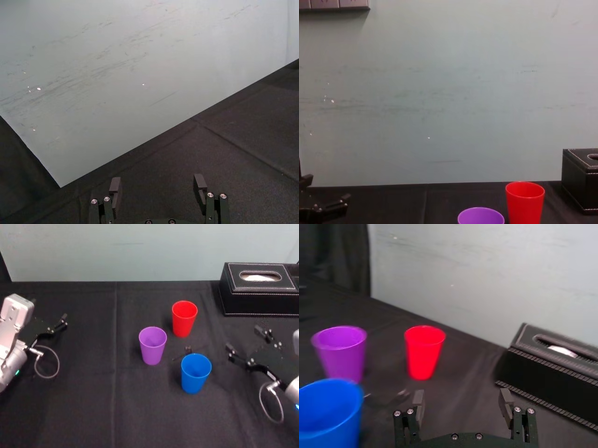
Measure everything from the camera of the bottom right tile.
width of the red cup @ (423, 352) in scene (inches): 2
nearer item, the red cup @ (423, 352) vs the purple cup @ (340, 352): purple cup
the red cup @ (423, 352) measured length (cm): 9
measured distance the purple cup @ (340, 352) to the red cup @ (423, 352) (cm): 11
